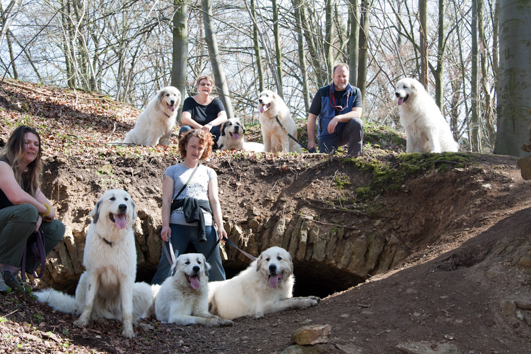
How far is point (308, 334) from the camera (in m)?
3.496
